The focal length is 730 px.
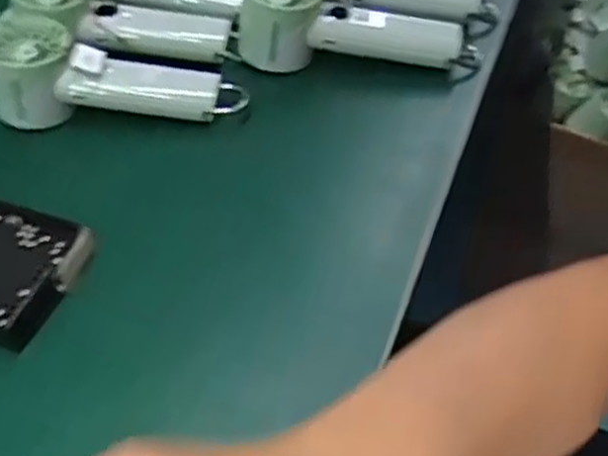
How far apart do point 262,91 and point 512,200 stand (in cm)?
59.4

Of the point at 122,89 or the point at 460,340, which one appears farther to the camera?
the point at 122,89

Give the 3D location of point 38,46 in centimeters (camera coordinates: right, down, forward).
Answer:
(-20.0, -13.6, 55.4)

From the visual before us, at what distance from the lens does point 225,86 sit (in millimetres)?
578

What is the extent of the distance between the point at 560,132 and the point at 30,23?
2.366 feet

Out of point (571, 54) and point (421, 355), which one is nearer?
point (421, 355)

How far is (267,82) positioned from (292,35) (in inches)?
1.71

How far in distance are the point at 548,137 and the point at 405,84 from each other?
19.79 inches

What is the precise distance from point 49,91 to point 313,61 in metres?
0.209

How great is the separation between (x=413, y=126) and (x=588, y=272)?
0.710 ft

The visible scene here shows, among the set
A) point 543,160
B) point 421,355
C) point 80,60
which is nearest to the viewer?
point 421,355

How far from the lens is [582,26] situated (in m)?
1.142

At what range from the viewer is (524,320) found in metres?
0.385

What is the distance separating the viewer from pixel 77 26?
0.595 metres

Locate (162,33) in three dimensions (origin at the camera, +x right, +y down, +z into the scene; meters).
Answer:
(-0.116, -0.158, 0.605)

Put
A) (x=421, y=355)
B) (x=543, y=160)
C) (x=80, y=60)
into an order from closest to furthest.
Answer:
(x=421, y=355), (x=80, y=60), (x=543, y=160)

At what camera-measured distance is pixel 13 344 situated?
0.437 m

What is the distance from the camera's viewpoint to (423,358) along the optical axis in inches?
13.98

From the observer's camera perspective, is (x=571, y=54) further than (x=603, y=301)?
Yes

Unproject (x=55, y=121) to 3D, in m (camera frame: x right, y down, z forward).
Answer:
(-0.195, -0.084, 0.575)

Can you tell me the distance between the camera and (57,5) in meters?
0.572

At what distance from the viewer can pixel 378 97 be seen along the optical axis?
591 millimetres

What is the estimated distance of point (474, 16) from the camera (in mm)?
637
